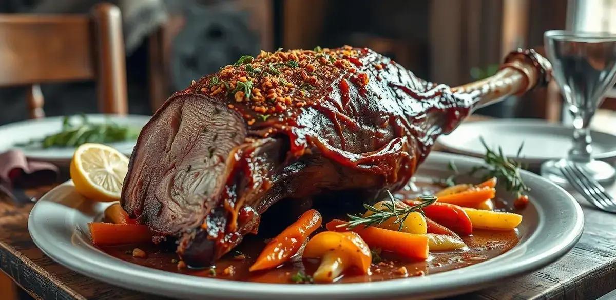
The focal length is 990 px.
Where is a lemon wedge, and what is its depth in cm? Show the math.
Position in the image: (98, 172)
Edges: (81, 145), (117, 199)
Span in the image = sqrt((117 - 81)^2 + (199 - 145)^2) = 65 px
Actual span ≈ 6.3 cm
Distance from the camera = focal length * actual span / span in the image = 990 * 6.3 / 65 = 96.0 cm
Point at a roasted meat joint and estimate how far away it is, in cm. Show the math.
Position in the image: (293, 138)
Edges: (123, 194), (545, 61)
Span in the image = sqrt((545 - 123)^2 + (194 - 61)^2) = 442 px
Actual span ≈ 37.3 cm
Distance from the camera = focal length * actual span / span in the image = 990 * 37.3 / 442 = 83.5 cm
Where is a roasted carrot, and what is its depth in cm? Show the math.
Position in the image: (388, 240)
Edges: (327, 223), (428, 251)
Span in the image = sqrt((428 - 327)^2 + (251 - 223)^2) = 105 px
Actual span ≈ 8.3 cm
Distance from the camera = focal length * actual span / span in the image = 990 * 8.3 / 105 = 78.3 cm
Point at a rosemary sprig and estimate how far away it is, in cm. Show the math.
Position in the image: (387, 213)
Edges: (337, 225), (435, 201)
Span in the image = sqrt((435 - 337)^2 + (225 - 201)^2) = 101 px
Actual span ≈ 8.4 cm
Distance from the camera = focal length * actual span / span in the image = 990 * 8.4 / 101 = 82.3 cm
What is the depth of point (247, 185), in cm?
76.7
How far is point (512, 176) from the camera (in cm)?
96.7
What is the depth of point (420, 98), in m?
0.94
